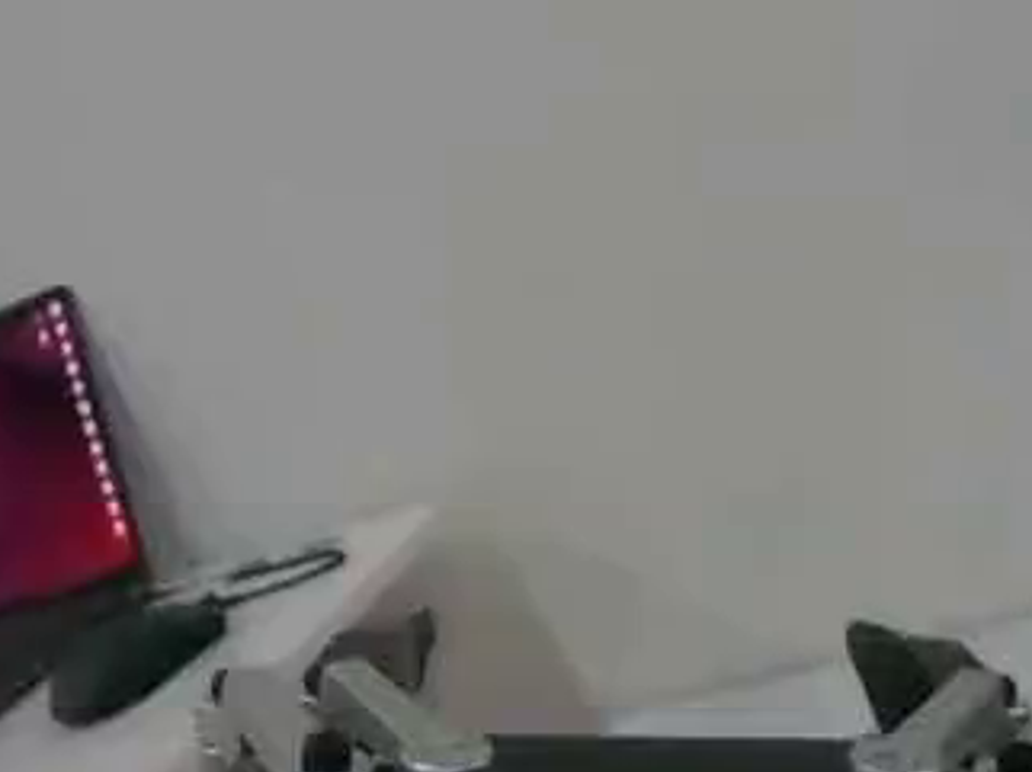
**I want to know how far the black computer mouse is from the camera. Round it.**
58 cm or so.

